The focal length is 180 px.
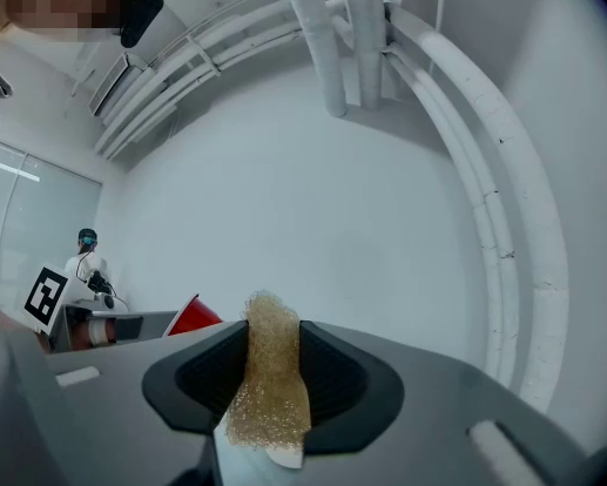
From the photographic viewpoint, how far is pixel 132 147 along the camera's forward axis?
1.631 meters

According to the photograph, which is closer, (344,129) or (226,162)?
(344,129)

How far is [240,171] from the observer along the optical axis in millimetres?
1032

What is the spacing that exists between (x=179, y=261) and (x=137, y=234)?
0.798 m

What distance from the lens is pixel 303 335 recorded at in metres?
0.104

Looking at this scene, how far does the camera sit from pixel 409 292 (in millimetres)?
694

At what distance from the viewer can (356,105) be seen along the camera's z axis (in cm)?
88.9

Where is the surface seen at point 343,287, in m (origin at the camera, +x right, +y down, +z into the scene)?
(0.177, 0.193, 0.773)

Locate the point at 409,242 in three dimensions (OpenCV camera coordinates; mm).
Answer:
(458, 0, 726)

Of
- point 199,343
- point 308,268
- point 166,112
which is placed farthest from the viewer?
point 166,112

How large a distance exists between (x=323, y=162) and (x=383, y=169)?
0.304 meters

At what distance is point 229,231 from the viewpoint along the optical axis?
3.213ft

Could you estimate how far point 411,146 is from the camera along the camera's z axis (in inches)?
30.51

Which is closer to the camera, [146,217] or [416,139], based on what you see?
[416,139]

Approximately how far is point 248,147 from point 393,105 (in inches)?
37.13

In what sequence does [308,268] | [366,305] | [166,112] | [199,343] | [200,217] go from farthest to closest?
[166,112] → [200,217] → [308,268] → [366,305] → [199,343]

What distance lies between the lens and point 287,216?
2.944 ft

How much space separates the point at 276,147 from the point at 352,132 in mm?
454

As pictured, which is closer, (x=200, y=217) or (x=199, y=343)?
(x=199, y=343)

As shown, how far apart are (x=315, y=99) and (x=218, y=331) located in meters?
1.337

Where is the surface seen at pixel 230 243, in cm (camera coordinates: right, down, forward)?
(-41.8, 0.5, 96.5)

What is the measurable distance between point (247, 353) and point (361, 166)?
92.0cm

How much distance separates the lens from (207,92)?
138.2 cm
